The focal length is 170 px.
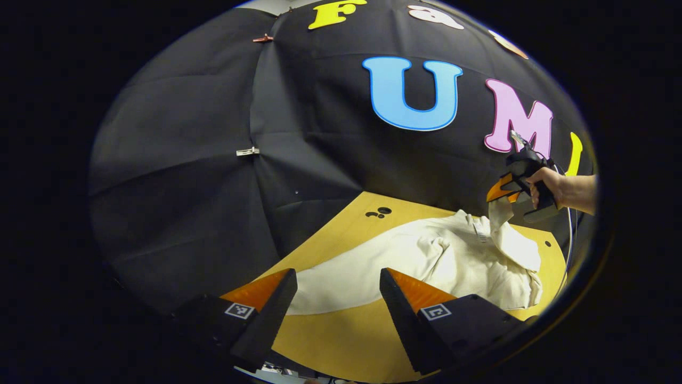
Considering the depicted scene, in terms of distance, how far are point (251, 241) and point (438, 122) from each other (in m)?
0.866

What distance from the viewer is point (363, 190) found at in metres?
0.754

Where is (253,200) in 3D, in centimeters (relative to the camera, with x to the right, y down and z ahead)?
(-35.9, 1.9, 63.3)

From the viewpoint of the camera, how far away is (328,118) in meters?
0.603

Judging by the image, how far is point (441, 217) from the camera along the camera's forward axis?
554 mm

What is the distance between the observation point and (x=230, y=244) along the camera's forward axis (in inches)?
22.13

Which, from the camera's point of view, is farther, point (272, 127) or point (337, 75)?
point (272, 127)

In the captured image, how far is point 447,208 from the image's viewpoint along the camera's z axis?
23.24 inches

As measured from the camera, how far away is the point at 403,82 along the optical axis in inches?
15.94

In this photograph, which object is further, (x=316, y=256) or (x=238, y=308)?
(x=316, y=256)

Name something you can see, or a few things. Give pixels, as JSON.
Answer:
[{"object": "pale wooden counter", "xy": [341, 336]}]

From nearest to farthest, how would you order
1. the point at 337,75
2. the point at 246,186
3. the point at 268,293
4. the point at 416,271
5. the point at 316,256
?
the point at 268,293 → the point at 416,271 → the point at 316,256 → the point at 337,75 → the point at 246,186

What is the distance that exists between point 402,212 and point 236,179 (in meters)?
0.645

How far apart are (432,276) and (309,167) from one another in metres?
0.622

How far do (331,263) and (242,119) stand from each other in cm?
65.3

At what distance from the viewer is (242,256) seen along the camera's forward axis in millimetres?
601

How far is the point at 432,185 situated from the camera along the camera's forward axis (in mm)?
576

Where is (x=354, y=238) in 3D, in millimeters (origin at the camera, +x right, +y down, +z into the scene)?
(38, 136, 465)
